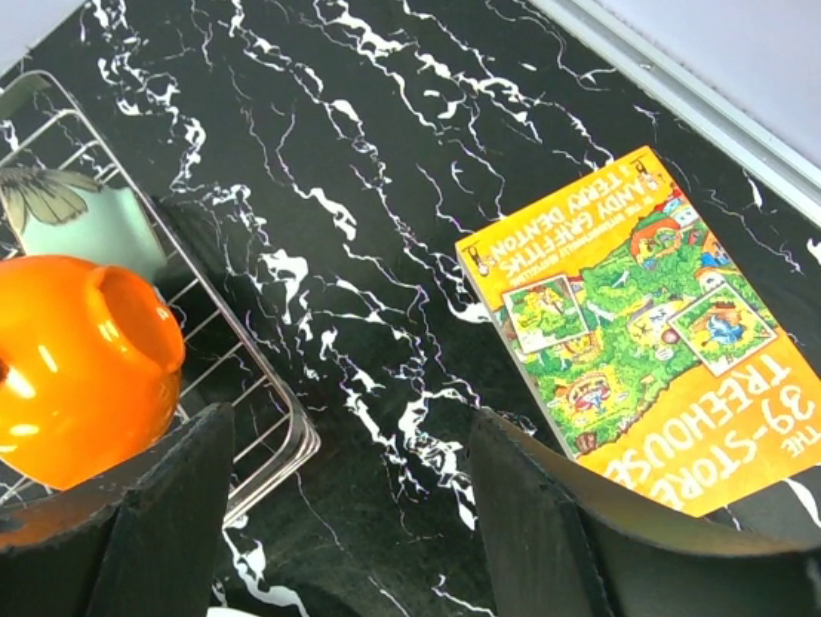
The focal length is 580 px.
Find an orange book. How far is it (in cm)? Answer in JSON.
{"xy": [645, 327], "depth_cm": 32.5}
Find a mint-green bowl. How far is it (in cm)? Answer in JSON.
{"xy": [73, 223], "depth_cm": 30.6}
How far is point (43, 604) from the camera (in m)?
0.060
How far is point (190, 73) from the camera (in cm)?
48.2
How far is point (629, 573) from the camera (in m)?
0.061
